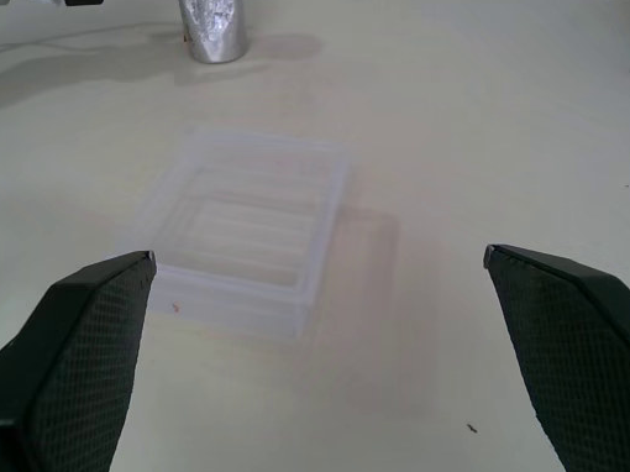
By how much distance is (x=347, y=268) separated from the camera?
10.22 inches

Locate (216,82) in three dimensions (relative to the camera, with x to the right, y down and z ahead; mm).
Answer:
(-83, -129, 399)

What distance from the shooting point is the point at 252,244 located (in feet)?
0.889

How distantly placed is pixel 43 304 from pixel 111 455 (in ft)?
0.091

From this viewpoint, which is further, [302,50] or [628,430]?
[302,50]

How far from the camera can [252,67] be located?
0.413 meters

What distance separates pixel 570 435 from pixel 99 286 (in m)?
0.077

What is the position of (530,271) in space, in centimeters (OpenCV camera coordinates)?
(3.9, 0.6, 9.0)

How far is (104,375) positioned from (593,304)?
7.4cm

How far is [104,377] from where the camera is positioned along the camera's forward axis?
0.073 m

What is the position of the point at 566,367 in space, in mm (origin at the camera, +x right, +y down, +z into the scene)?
(39, 21, 79)

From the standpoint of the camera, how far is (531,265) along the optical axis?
9.0 cm

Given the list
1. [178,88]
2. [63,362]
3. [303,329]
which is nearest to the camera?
[63,362]

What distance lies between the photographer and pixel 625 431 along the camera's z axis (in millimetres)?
67

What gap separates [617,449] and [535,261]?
0.105 feet

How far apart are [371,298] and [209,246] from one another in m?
0.093

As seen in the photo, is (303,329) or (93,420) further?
(303,329)

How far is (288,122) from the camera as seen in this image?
359mm

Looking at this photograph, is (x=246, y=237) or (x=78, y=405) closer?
(x=78, y=405)

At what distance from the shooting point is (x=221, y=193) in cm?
30.2

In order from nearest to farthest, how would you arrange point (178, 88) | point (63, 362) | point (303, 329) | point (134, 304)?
point (63, 362) < point (134, 304) < point (303, 329) < point (178, 88)

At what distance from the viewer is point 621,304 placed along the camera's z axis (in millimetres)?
72
